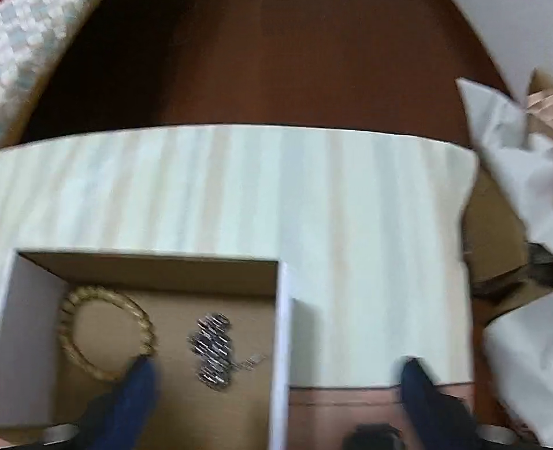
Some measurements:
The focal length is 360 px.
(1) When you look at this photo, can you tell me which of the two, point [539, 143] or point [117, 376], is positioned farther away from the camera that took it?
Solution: point [539, 143]
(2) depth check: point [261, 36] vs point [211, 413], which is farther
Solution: point [261, 36]
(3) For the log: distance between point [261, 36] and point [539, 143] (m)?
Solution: 0.829
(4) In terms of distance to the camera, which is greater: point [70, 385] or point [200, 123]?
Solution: point [200, 123]
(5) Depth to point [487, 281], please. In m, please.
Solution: 0.546
